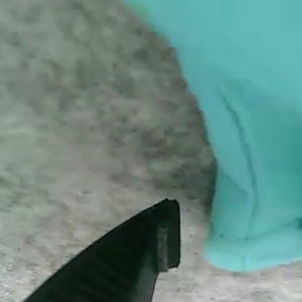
Seen from the camera, point <96, 230> lies at a depth of 137mm.
Point <235, 210> sits 118mm from the camera.
The vector from point <261, 246> to point <256, 301> has a length of 37mm.
The distance separating point <235, 301> and point <49, 129> is roughly 95mm.
For point <49, 129> versus point <256, 301>, the deeper object is point <256, 301>.
